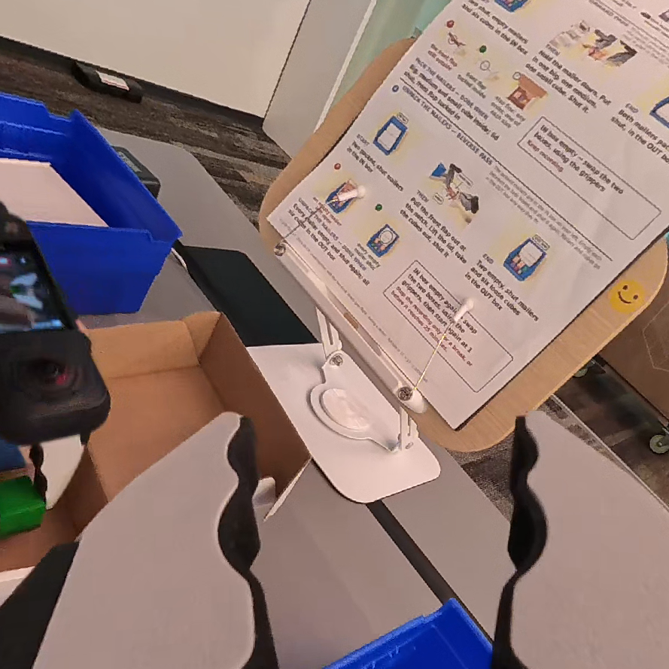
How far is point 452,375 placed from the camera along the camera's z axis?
49.1cm

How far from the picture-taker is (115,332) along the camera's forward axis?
1.480 ft

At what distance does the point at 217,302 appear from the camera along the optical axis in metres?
0.74

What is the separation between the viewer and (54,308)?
0.28 meters

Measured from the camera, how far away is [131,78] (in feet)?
11.33

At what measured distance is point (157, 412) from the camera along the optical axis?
1.497 feet

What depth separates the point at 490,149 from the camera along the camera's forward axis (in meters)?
0.53

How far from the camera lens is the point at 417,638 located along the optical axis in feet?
1.26

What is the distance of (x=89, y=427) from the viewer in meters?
0.27
